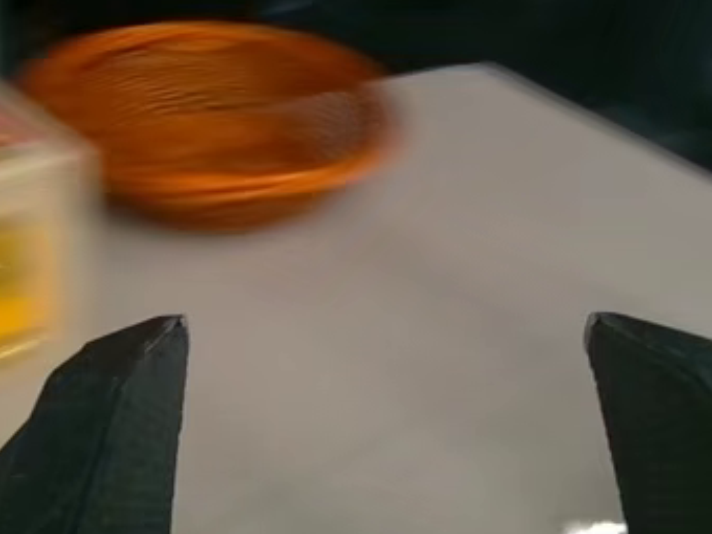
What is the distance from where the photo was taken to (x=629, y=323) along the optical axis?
97 mm

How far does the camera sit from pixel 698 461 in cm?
7.5

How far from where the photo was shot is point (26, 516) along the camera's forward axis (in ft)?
0.201

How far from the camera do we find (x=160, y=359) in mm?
88

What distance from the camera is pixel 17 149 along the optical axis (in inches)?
15.85

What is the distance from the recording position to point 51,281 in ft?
1.411

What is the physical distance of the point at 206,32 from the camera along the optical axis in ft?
2.386

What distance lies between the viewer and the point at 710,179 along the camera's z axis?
2.675ft

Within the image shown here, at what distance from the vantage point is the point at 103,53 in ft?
2.306
